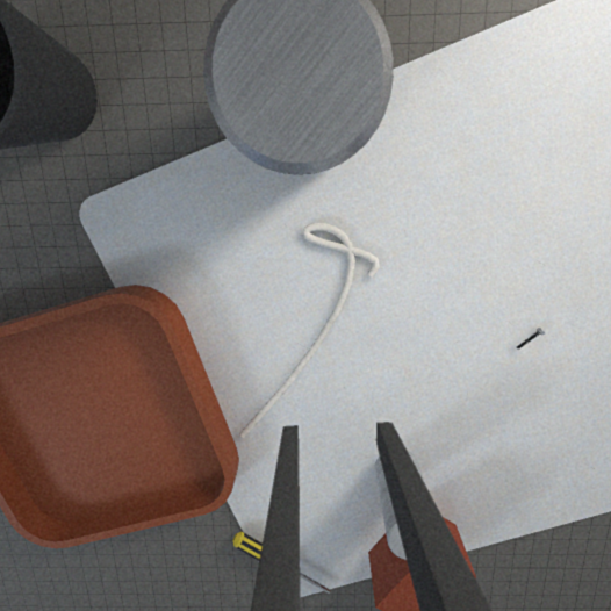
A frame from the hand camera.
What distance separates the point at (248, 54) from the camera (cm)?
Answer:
14.4 cm
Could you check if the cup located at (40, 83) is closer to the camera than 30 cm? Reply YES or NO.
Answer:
YES
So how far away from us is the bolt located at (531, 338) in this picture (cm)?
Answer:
29.5 cm
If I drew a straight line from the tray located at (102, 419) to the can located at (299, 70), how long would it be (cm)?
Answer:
28.6 cm
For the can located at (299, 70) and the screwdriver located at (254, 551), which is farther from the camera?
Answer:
the screwdriver
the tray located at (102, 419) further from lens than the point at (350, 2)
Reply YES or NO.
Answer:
YES
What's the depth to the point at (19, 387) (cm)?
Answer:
32.0 cm
